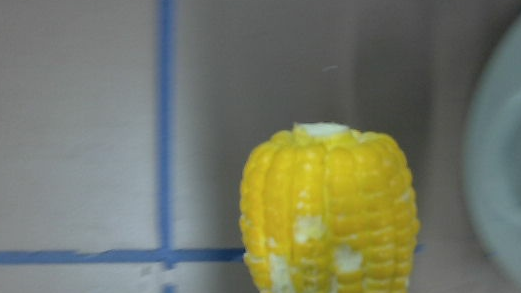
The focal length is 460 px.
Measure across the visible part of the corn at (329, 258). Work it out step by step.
Actual span ≈ 4.5 cm
Opposite edges: (244, 258), (411, 258)
Span in pixels = 411 - 244 = 167 px
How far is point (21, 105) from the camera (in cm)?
29.7
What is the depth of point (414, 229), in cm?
12.6
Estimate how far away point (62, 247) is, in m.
0.316
